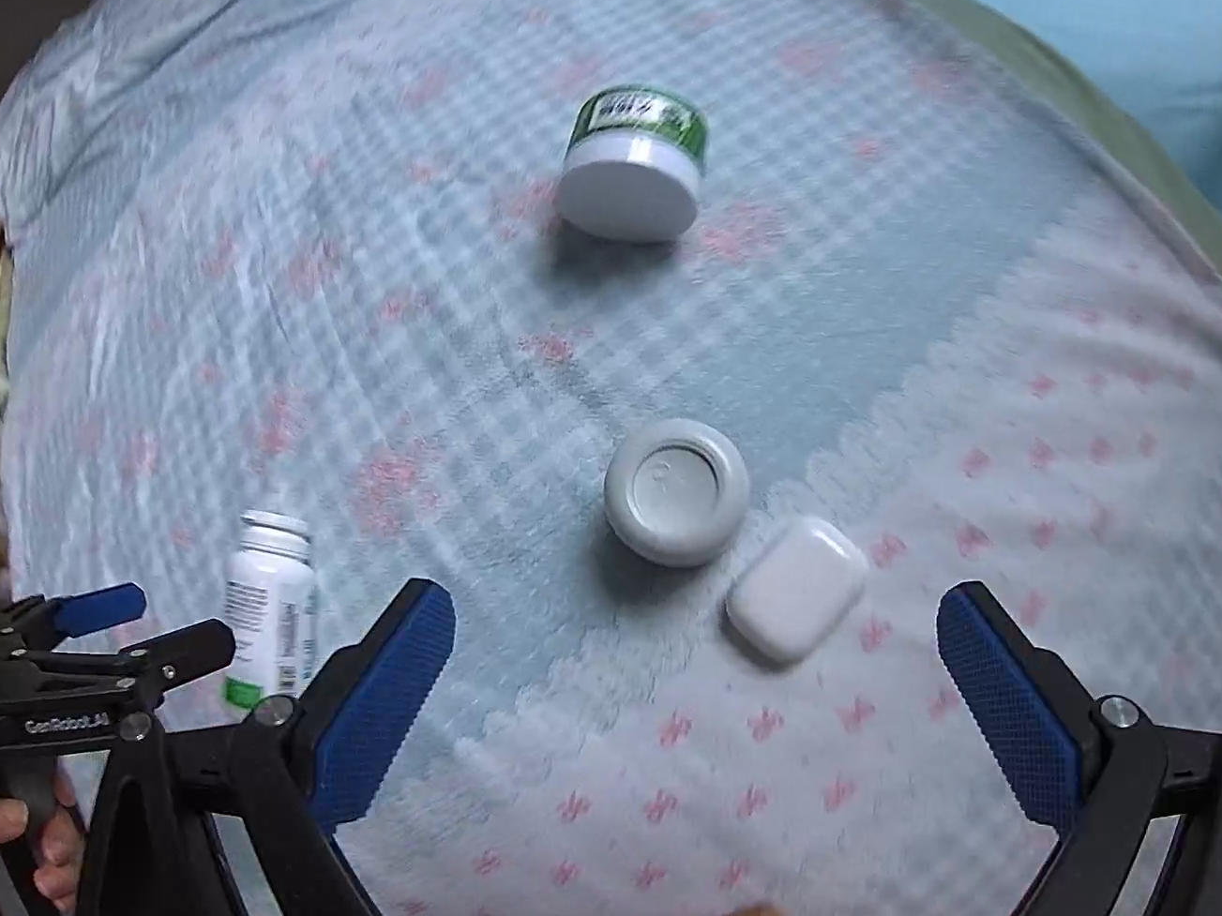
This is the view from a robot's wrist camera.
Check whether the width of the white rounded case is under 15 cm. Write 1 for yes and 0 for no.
1
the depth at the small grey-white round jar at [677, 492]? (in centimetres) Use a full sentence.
The distance between the lens and the small grey-white round jar at [677, 492] is 20.9 cm.
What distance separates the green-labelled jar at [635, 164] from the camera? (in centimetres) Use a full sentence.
The green-labelled jar at [635, 164] is at a depth of 23.3 cm.
